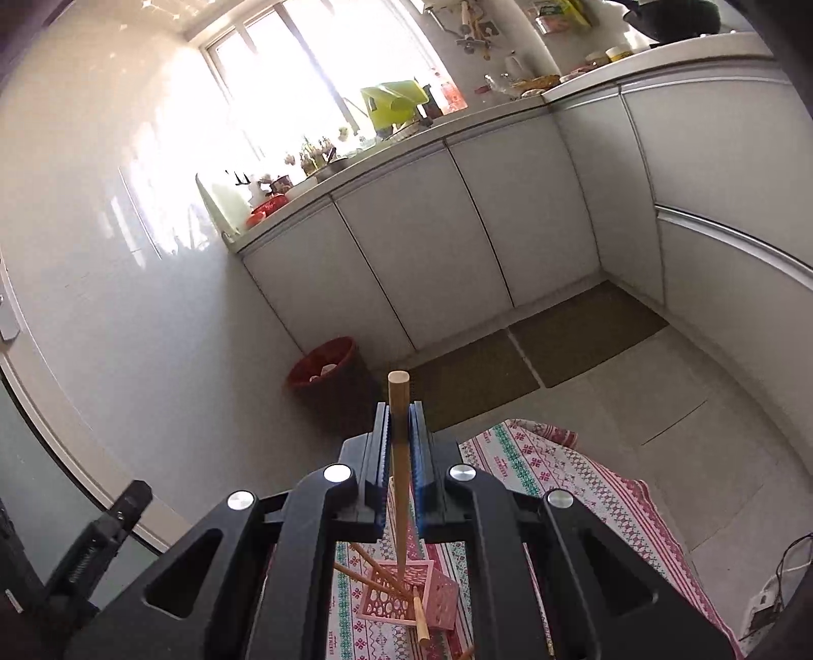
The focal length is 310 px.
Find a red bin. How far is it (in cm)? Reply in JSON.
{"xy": [343, 399], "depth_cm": 94.9}
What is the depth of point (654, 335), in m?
0.740
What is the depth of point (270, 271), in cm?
102.4
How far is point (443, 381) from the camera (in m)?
1.097
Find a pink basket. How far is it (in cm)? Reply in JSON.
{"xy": [438, 590], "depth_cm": 24.7}
